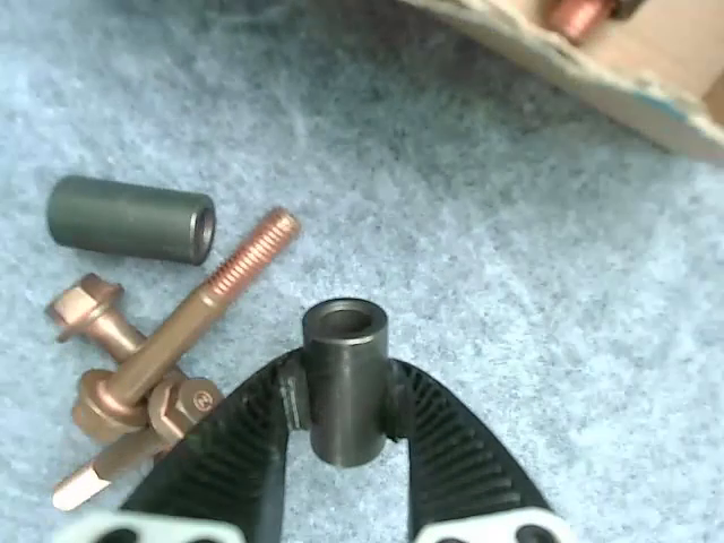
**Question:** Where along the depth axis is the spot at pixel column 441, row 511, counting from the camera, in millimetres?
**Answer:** about 78 millimeters

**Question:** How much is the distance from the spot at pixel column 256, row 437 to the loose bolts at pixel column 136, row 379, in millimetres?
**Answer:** about 54 millimeters

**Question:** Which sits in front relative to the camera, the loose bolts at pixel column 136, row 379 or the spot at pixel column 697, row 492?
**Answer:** the loose bolts at pixel column 136, row 379

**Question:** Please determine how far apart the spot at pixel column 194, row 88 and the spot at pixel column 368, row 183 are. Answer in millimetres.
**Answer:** about 47 millimeters

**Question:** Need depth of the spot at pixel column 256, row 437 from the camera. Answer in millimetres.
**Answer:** about 92 millimeters

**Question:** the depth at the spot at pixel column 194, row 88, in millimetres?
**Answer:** about 123 millimeters

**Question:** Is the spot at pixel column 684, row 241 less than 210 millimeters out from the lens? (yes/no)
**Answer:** yes

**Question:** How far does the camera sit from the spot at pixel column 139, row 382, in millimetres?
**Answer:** about 130 millimeters

